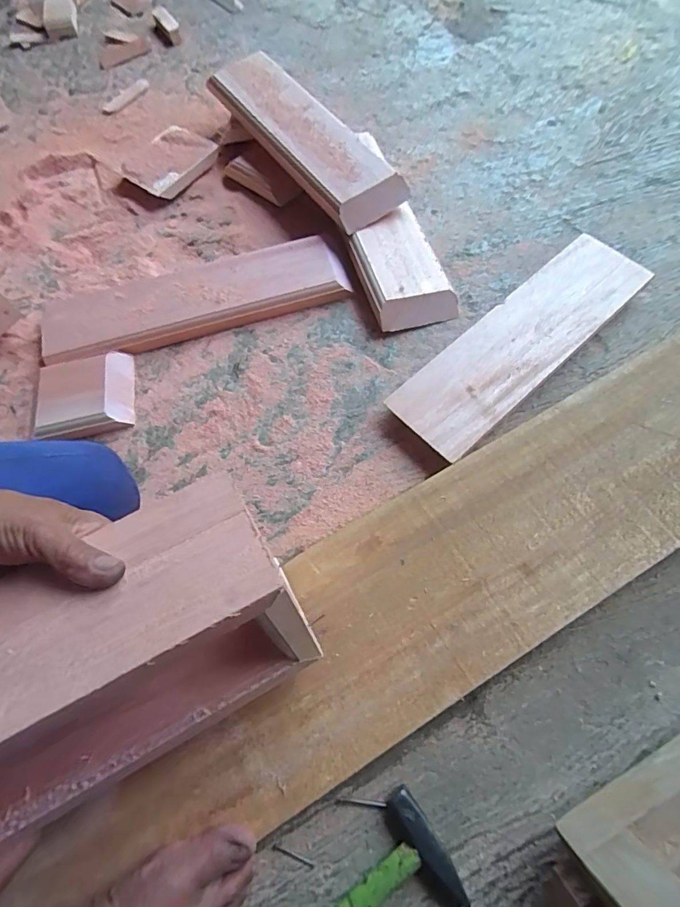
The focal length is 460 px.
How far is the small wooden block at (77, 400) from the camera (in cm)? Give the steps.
Opposite edges: (36, 395), (135, 395)
True size ~ 12.6 cm
Apparent size = 135 - 36 = 99 px
Distance = focal length * true size / apparent size = 460 * 12.6 / 99 = 58.5 cm
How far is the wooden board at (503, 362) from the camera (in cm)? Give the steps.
Opposite edges: (416, 434), (614, 249)
True size ~ 34.5 cm
Apparent size = sqrt((614 - 416)**2 + (434 - 249)**2) = 271 px
Distance = focal length * true size / apparent size = 460 * 34.5 / 271 = 58.6 cm
